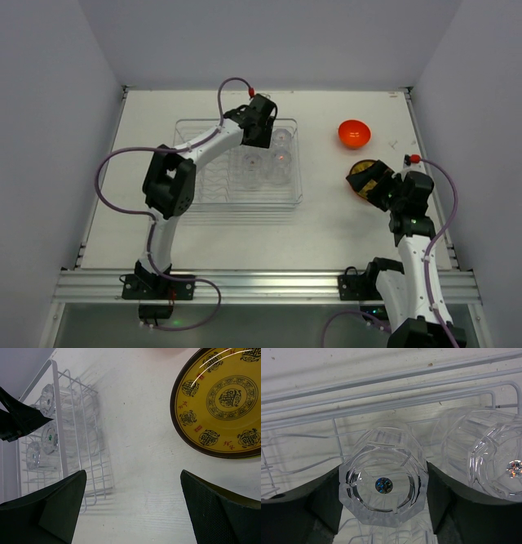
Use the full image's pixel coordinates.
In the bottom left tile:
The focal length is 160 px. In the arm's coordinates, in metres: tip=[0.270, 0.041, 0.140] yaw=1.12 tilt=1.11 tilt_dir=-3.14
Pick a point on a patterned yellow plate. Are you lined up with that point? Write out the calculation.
Patterned yellow plate: at (222, 405)
Where the gripper would land, going straight down: (187, 463)
Error right in the image ≈ 0.056 m
Error up in the image ≈ 0.074 m
Image right, in the arm's axes = (cos(yaw), sin(yaw)) = (cos(1.12), sin(1.12)) = (0.436, 0.900)
Image up, in the arm's axes = (-sin(yaw), cos(yaw)) = (-0.900, 0.436)
Move = error right · image right + error up · image up = 0.056 · (0.436, 0.900) + 0.074 · (-0.900, 0.436) = (-0.042, 0.083) m
Goal = tip + move = (0.270, 0.041) + (-0.042, 0.083) = (0.228, 0.124) m
Distance to move = √((-0.042)² + 0.083²) = 0.093 m
Lined up (within 0.02 m)? 0.093 ≥ 0.02, so no
